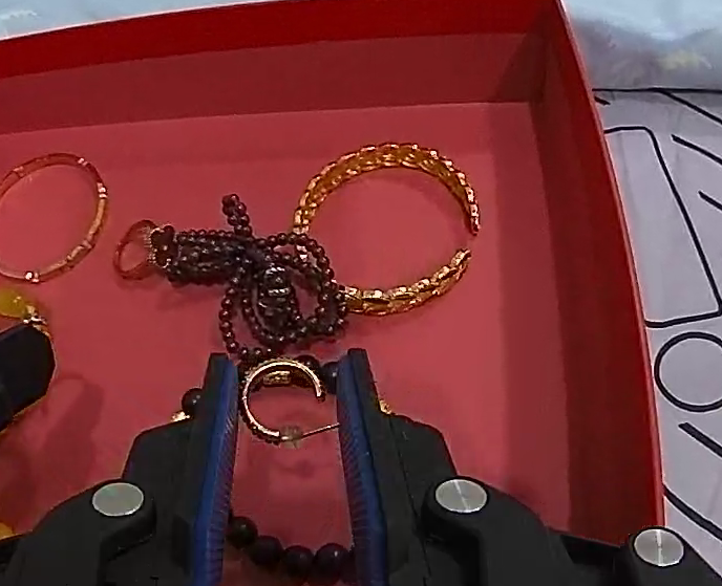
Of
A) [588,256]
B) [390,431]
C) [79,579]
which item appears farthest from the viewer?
[588,256]

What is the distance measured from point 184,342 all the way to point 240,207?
0.044 meters

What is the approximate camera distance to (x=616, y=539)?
11.7 cm

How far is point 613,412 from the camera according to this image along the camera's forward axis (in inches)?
5.15

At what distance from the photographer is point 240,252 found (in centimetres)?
18.7

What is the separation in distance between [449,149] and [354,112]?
1.50 inches

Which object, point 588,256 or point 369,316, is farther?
point 369,316

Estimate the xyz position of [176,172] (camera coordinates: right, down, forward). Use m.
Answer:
(-0.065, -0.042, 0.222)

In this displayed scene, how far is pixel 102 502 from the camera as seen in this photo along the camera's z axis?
7.6cm

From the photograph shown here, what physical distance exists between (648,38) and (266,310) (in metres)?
0.152

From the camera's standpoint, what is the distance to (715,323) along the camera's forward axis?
167 mm

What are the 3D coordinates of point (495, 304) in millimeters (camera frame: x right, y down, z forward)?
(38, 4, 180)

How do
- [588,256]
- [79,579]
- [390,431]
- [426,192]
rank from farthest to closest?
[426,192] > [588,256] > [390,431] > [79,579]

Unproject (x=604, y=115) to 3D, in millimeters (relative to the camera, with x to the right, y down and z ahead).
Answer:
(87, -60, 213)

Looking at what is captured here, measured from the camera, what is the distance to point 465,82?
21.4 centimetres

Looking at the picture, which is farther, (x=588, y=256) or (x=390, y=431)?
(x=588, y=256)

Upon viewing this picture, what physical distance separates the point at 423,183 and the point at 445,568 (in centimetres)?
14.7

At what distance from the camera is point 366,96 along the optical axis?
0.728 feet

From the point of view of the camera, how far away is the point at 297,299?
7.20 inches

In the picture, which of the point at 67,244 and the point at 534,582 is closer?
the point at 534,582

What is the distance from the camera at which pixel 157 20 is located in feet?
0.650

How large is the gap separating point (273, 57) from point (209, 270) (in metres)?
0.078

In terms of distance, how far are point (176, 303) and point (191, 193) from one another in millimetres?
43
